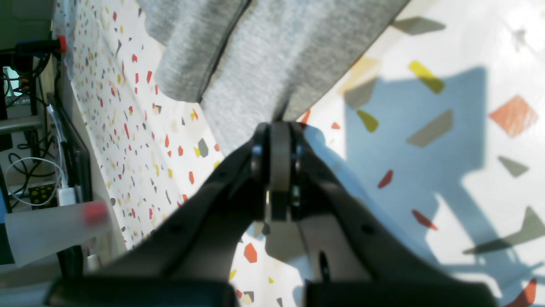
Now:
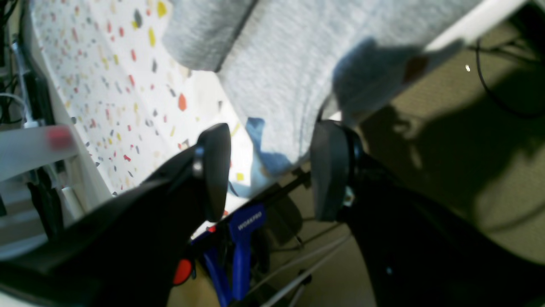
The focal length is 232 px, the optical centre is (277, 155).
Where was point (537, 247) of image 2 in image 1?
out of view
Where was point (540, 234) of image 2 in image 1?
out of view
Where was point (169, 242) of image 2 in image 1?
on the gripper
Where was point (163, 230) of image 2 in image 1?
on the gripper
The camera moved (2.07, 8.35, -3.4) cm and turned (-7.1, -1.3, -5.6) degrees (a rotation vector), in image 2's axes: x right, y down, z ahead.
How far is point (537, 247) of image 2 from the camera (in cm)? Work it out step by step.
Match in image 1: out of view, so can't triangulate
Depth ≈ 62.2 cm
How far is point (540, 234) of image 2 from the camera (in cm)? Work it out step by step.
Match in image 1: out of view, so can't triangulate
Depth ≈ 61.0 cm
